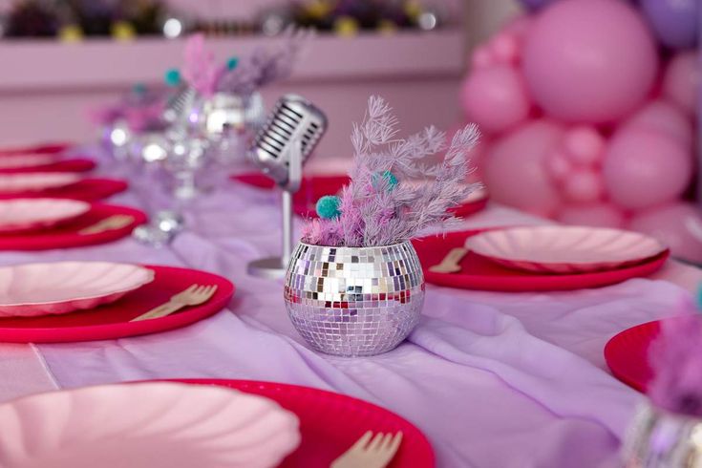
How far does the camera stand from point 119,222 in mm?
1446

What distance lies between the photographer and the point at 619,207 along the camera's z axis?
9.82 ft

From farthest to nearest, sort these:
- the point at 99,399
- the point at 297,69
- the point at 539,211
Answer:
the point at 297,69
the point at 539,211
the point at 99,399

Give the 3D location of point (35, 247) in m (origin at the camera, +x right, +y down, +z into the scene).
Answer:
(-0.44, 0.02, 1.30)

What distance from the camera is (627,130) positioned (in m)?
2.91

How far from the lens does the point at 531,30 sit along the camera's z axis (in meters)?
3.24

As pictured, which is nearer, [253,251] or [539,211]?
[253,251]

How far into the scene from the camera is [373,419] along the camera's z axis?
0.58 metres

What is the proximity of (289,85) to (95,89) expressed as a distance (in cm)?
104

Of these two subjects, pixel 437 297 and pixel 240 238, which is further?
pixel 240 238

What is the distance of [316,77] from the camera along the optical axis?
5035mm

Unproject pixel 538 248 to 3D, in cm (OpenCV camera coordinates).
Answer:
(23, 2, 114)

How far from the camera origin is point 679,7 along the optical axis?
111 inches

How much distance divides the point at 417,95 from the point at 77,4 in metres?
1.92

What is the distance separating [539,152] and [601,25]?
53cm

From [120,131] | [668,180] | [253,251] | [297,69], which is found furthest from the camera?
[297,69]

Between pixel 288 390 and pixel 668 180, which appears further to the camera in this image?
pixel 668 180

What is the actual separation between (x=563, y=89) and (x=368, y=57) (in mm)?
2133

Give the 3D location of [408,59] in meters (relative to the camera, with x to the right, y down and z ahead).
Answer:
(0.31, -0.95, 5.05)

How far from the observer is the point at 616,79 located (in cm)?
290

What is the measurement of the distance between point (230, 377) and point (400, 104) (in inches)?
185

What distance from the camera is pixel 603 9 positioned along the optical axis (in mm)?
2947

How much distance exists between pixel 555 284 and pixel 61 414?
0.56 m
